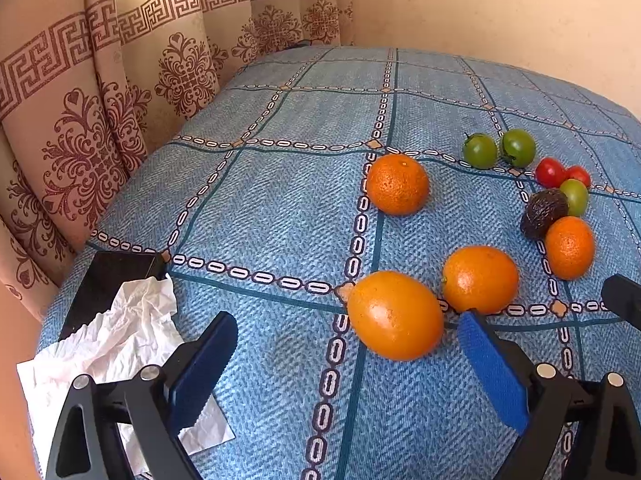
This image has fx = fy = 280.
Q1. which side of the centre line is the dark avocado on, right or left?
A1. Right.

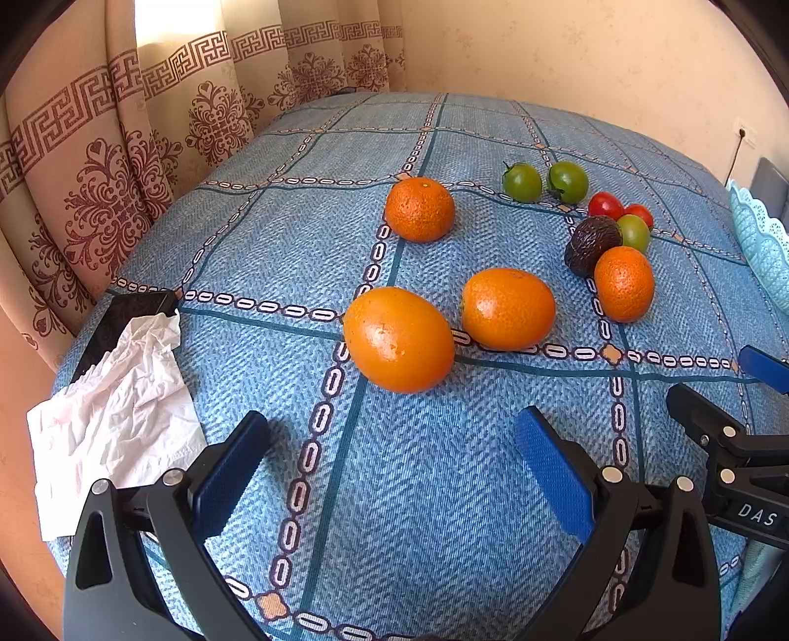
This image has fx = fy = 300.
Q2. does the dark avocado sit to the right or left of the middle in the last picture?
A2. Right.

